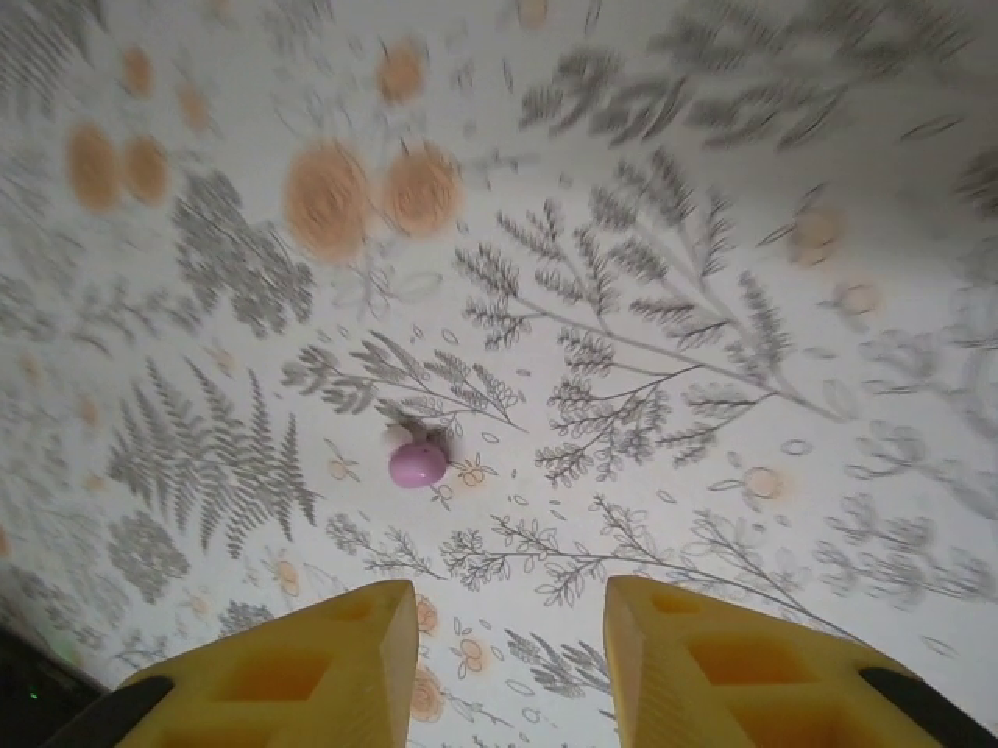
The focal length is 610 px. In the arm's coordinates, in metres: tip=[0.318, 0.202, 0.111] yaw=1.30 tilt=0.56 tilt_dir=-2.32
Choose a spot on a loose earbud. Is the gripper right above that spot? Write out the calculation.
Loose earbud: pixel (417, 462)
Spot straight below the gripper: (671, 434)
Offset right in the image: about -0.084 m
Offset up in the image: about -0.017 m
Image right, in the arm's axes = (cos(yaw), sin(yaw)) = (cos(1.30), sin(1.30)) = (0.267, 0.964)
Image up, in the arm's axes = (-sin(yaw), cos(yaw)) = (-0.964, 0.267)
Move = offset right * image right + offset up * image up = -0.084 * (0.267, 0.964) + (-0.017) * (-0.964, 0.267) = (-0.006, -0.086) m
Target = tip + move = (0.318, 0.202) + (-0.006, -0.086) = (0.312, 0.116) m
Distance to move = sqrt((-0.006)^2 + (-0.086)^2) = 0.086 m
Lined up (within 0.02 m)? 0.086 >= 0.02, so no
